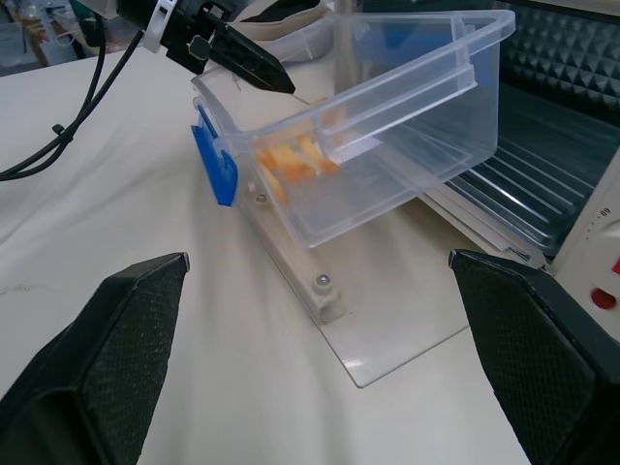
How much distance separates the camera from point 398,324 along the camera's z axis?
0.816 ft

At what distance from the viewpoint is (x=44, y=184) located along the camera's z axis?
396 millimetres

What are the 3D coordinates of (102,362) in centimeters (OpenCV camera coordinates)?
(-3.2, 2.1, 6.0)

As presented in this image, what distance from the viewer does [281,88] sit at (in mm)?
340

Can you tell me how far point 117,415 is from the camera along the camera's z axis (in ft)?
0.209

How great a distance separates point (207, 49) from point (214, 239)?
14.7 centimetres

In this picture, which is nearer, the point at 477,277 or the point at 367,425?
the point at 477,277

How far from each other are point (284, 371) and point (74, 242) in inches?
8.84

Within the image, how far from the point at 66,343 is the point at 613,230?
0.770ft

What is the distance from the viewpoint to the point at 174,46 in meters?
0.281

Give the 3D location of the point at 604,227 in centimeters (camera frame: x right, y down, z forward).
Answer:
(15.8, -0.2, 19.7)

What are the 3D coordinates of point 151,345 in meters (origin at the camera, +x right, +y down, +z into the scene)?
(-0.031, 0.023, 0.078)

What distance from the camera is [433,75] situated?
17.9 cm

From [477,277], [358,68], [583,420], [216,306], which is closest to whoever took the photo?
[583,420]

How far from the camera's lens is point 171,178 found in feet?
1.287

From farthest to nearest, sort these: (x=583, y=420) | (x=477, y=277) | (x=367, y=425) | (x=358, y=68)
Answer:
(x=358, y=68) → (x=367, y=425) → (x=477, y=277) → (x=583, y=420)

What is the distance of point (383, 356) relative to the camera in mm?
233

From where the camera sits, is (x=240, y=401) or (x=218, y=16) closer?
(x=240, y=401)

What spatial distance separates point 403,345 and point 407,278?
5.4 cm

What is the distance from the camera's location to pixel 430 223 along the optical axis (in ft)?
1.032

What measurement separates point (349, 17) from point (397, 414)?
0.989 feet

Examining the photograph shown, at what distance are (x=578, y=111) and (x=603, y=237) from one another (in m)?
0.236

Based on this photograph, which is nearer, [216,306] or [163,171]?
[216,306]
